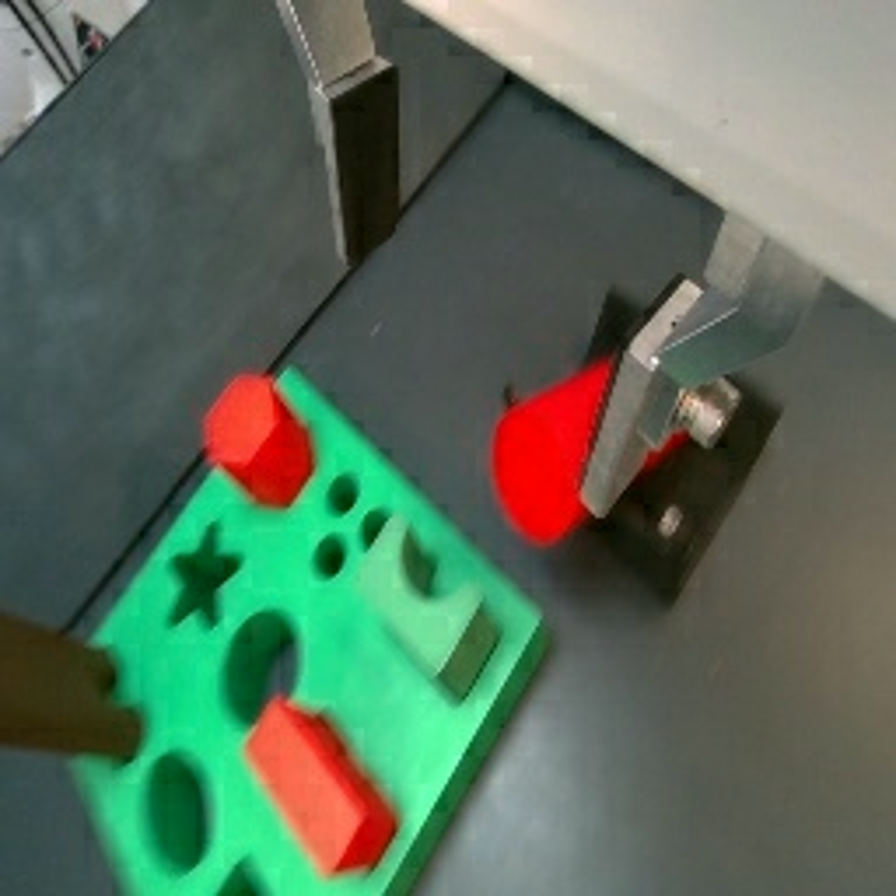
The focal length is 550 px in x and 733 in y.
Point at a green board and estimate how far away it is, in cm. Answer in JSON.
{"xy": [187, 817], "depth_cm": 34.2}
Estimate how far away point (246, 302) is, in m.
0.453
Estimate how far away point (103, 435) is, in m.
0.427
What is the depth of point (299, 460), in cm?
35.2
